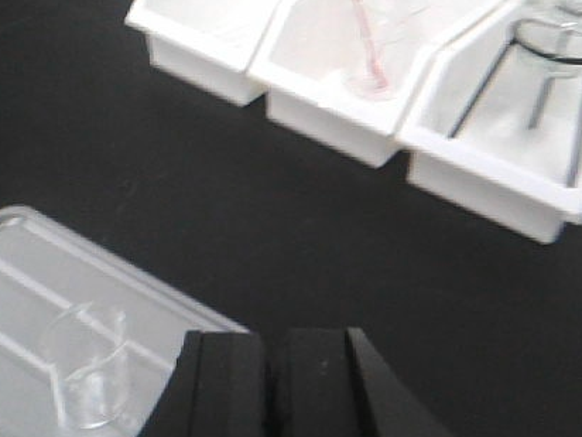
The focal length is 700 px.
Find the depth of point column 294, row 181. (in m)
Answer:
0.62 m
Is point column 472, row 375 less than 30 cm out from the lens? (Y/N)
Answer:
N
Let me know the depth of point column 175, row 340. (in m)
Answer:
0.47 m
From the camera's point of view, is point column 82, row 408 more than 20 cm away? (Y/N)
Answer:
Y
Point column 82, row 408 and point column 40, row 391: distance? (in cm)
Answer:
3 cm
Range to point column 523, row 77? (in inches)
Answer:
26 in
